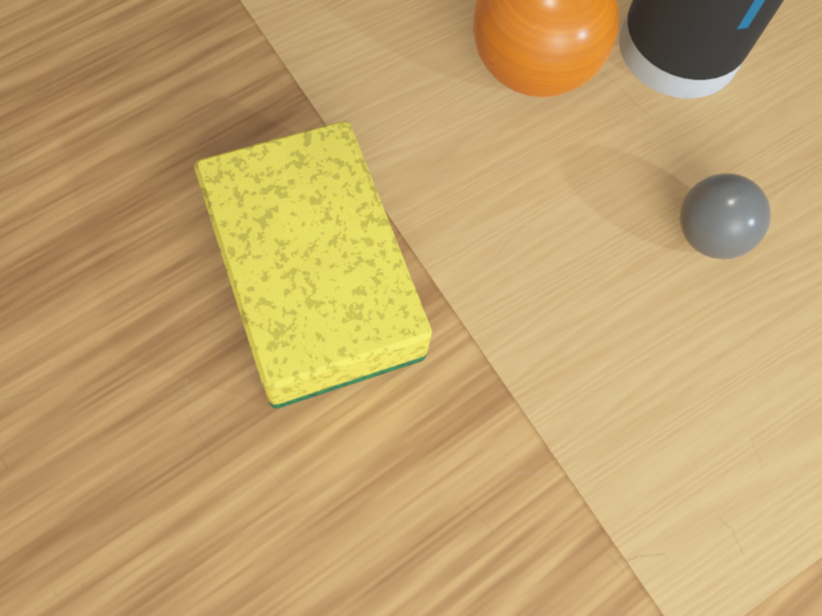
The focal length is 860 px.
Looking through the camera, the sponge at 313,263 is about 35.4 cm away.
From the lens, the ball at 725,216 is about 37.0 cm away.
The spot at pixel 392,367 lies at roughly 36.7 cm from the camera.
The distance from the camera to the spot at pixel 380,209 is 36.5 cm.
